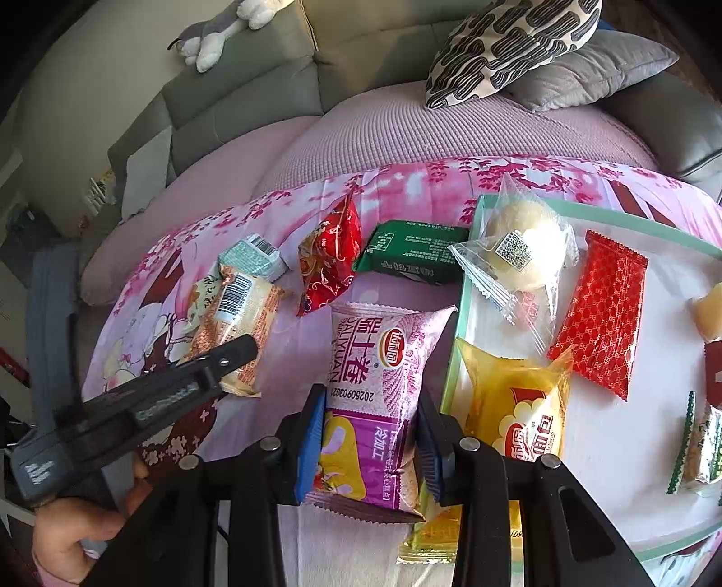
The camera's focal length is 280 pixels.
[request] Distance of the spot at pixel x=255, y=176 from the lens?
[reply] 50.0 centimeters.
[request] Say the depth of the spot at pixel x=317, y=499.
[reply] 10.1 centimeters.
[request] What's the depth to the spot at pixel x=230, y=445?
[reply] 17.1 centimeters.
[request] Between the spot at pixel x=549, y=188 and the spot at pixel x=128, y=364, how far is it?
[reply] 51.3 centimeters.
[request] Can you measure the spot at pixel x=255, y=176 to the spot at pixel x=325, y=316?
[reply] 46.8 centimeters.
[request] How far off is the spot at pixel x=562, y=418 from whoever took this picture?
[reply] 8.7 centimeters.
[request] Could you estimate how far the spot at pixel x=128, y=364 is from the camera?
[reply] 25.2 centimeters.
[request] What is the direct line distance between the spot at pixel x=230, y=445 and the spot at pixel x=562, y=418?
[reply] 20.4 centimeters.
